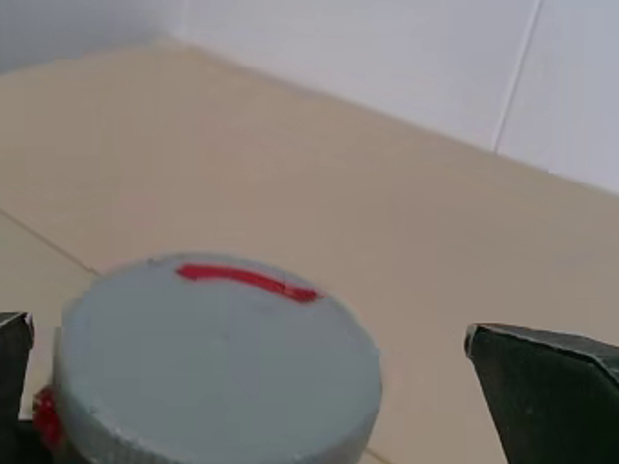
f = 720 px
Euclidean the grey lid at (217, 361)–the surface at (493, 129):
630 mm.
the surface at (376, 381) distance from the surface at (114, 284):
37 mm.
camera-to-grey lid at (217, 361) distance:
84 mm.
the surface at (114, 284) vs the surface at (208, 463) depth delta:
24 mm.
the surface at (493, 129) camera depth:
679 mm.
